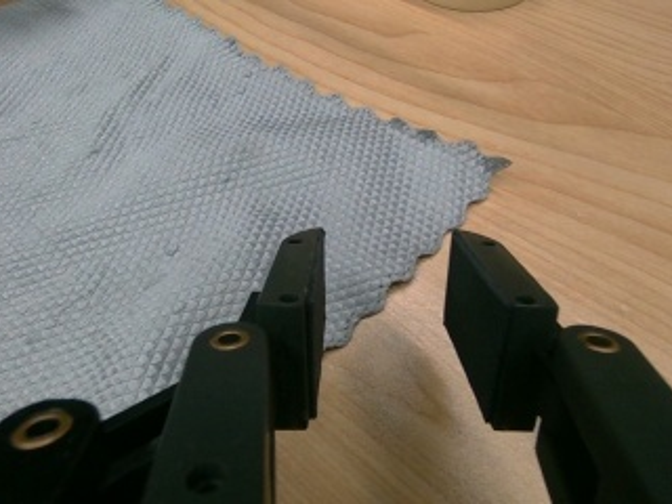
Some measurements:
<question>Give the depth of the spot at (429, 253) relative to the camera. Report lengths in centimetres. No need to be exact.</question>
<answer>14 centimetres or so.</answer>
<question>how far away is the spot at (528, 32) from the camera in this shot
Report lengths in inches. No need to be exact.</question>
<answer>Looks like 8 inches.</answer>
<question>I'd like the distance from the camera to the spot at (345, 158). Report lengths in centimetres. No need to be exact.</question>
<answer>16 centimetres or so.</answer>
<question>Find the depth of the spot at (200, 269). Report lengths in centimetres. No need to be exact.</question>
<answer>Roughly 13 centimetres from the viewpoint.</answer>
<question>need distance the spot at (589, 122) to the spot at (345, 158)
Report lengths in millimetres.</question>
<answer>Approximately 92 millimetres.</answer>
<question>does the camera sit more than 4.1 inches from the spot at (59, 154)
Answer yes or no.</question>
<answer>yes</answer>
